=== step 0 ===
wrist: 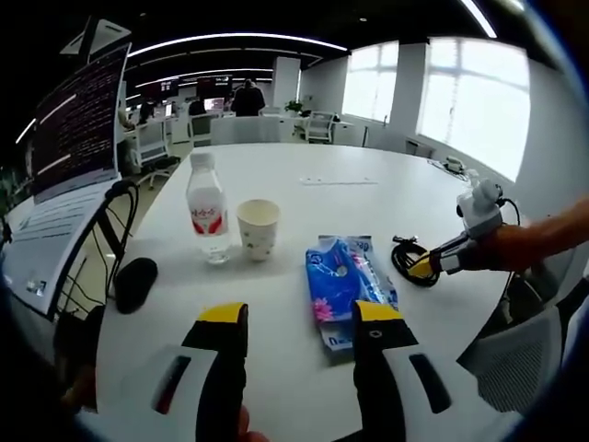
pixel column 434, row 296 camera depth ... 25 centimeters
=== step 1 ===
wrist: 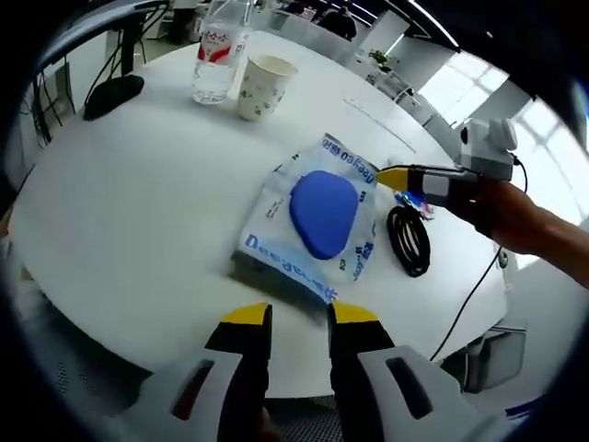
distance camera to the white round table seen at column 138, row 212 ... 12 centimeters
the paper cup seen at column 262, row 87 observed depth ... 18 centimeters
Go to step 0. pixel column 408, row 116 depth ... 243 centimeters
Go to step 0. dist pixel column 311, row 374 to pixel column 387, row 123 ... 362 centimeters
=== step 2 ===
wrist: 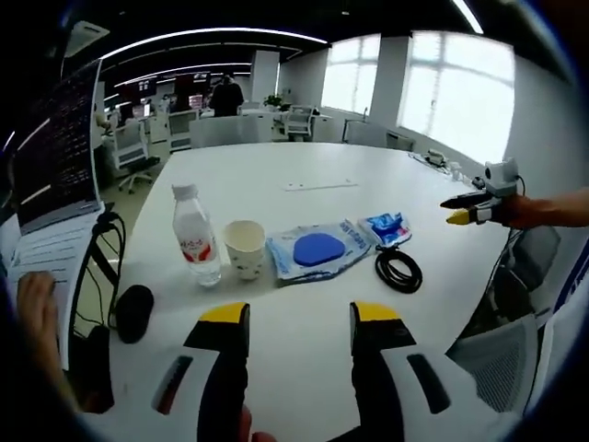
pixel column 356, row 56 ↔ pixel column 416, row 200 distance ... 387 centimeters
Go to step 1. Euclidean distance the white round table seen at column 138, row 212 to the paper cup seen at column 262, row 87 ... 17 centimeters
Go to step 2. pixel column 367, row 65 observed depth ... 263 centimeters
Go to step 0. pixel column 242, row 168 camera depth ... 66 centimeters
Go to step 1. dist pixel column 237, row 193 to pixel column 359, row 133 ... 30 centimeters
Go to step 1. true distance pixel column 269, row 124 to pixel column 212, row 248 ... 18 centimeters
